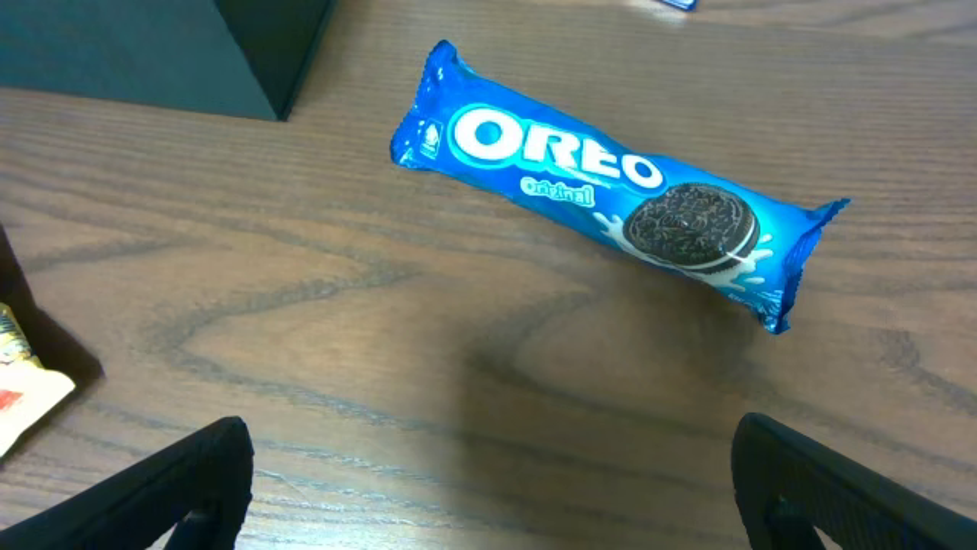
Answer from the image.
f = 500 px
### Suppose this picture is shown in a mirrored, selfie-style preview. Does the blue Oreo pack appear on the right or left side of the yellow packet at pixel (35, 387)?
left

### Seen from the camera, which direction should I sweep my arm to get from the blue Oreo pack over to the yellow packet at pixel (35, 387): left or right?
left

